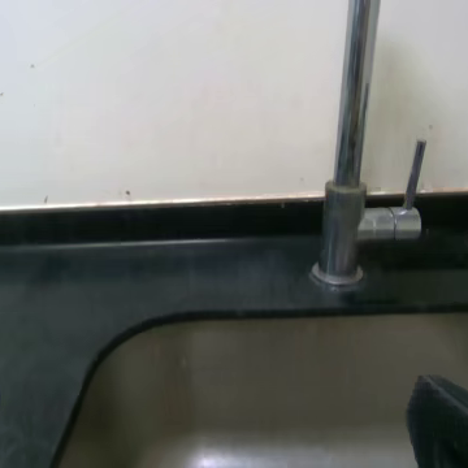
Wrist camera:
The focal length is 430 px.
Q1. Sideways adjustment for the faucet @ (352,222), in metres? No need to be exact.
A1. Right 0.13 metres.

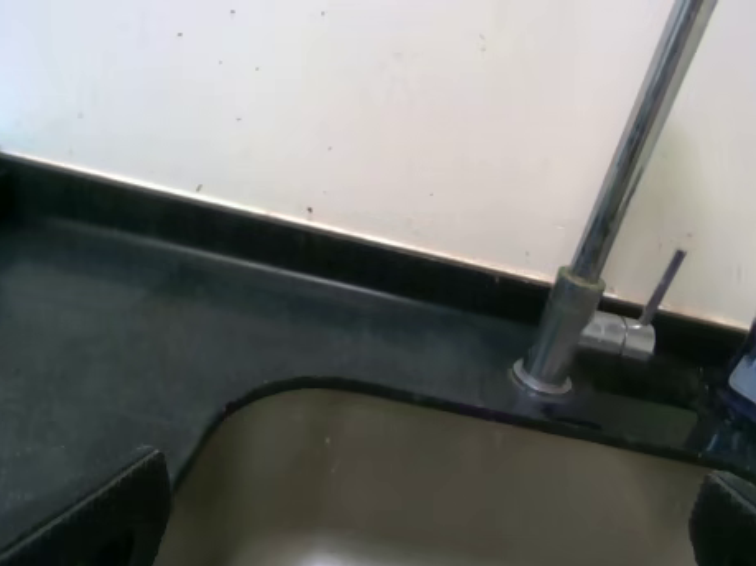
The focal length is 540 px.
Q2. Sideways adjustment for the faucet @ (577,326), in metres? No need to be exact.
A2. Right 0.10 metres.

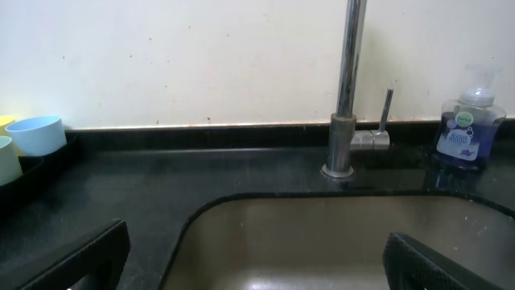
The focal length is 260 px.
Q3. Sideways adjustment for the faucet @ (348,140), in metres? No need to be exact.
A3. Right 0.13 metres.

